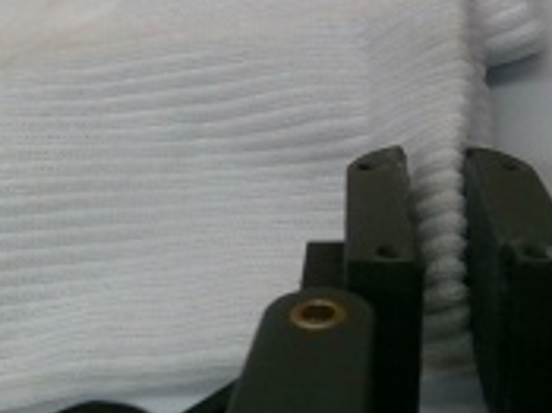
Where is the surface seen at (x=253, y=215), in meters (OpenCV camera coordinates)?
(-0.003, 0.002, 0.121)

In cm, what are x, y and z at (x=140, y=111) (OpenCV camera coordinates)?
(-2.5, -1.8, 13.5)

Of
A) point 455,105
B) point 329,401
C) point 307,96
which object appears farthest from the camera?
point 307,96

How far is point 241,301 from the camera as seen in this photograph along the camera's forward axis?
0.111 m

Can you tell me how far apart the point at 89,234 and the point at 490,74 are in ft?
0.257

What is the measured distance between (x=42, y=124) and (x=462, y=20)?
8.2 centimetres

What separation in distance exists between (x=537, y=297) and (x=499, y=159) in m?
0.026

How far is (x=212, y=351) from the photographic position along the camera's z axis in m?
0.107

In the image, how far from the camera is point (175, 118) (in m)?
0.132

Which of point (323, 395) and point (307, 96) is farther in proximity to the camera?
point (307, 96)

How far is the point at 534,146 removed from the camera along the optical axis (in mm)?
117

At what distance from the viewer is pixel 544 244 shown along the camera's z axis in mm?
69

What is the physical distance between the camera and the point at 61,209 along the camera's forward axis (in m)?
0.131

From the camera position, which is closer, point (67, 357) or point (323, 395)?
point (323, 395)

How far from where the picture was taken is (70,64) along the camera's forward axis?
142mm

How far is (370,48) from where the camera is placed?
0.400ft

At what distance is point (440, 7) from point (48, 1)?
11.8 cm

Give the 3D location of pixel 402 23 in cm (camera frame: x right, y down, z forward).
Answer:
(2.3, -3.3, 12.0)

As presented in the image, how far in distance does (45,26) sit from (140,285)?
0.095 m

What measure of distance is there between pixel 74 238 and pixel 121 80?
31 mm

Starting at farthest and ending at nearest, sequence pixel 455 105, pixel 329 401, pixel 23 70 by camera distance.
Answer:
pixel 23 70
pixel 455 105
pixel 329 401

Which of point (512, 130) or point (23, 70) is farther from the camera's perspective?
point (23, 70)

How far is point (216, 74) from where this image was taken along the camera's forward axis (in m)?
0.130
